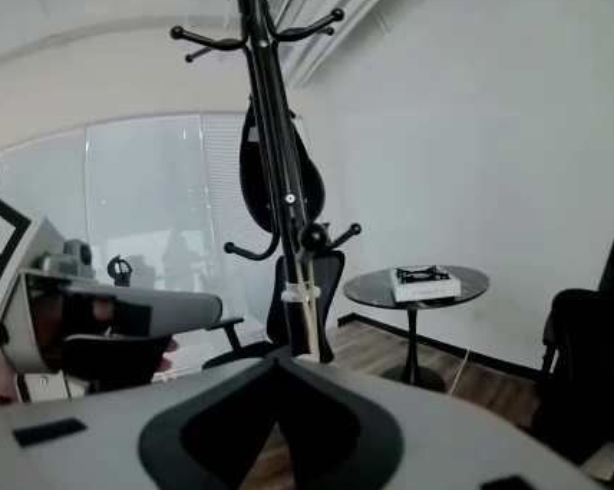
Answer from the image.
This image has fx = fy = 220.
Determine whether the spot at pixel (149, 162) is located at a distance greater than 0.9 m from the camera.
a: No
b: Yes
b

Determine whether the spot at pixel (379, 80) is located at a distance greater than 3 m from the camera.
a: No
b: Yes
a

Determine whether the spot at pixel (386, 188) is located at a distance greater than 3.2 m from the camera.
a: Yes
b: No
b

